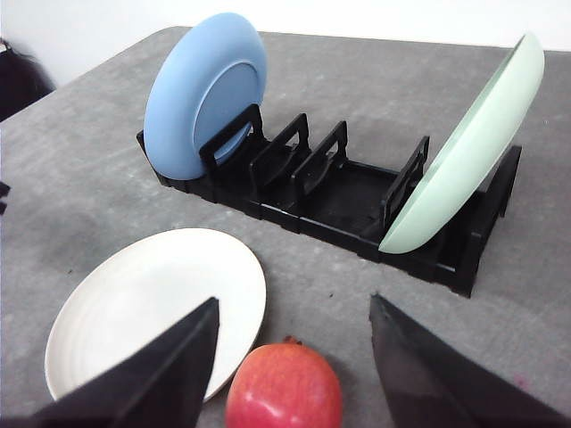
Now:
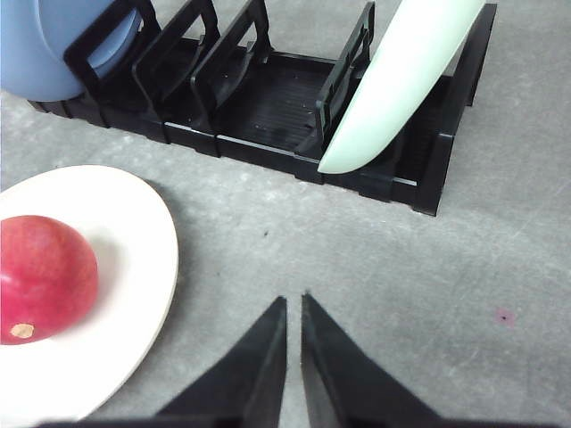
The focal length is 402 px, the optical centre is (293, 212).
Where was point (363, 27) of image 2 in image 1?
[419, 152]
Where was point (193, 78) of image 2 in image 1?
[293, 176]
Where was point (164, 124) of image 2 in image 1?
[261, 205]
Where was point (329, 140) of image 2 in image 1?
[388, 228]
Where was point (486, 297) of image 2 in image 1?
[507, 365]
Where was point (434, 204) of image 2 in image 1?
[469, 288]
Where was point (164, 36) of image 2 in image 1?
[274, 144]
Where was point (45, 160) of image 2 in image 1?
[165, 221]
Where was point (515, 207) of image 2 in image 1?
[535, 298]
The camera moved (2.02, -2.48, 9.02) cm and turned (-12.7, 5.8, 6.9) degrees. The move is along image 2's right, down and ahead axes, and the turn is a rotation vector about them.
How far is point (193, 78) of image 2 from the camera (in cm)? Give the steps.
In image 1: (293, 176)
Lens distortion: small
Corrected for the turn = (293, 176) rotated by (12.7, -5.8, -6.9) degrees = (241, 85)
Parallax in x = 241 - 193 = 48 px
Pixels from centre = 241 - 293 = -52 px
Depth = (focal length * move right - pixels from centre * move ahead) / parallax = (402 * 2.02 - (-52) * 9.02) / 48 = (812.04 - (-469.04)) / 48 = 1281.08 / 48 = 26.7 cm
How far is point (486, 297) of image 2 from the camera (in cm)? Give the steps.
In image 1: (507, 365)
Lens distortion: small
Corrected for the turn = (507, 365) rotated by (12.7, -5.8, -6.9) degrees = (458, 244)
Parallax in y = 244 - 297 = -53 px
Pixels from centre = 244 - 212 = 32 px
Depth = (focal length * move down - pixels from centre * move ahead) / parallax = (402 * (-2.48) - 32 * 9.02) / (-53) = (-996.96 - 288.64) / (-53) = -1285.6 / (-53) = 24.3 cm
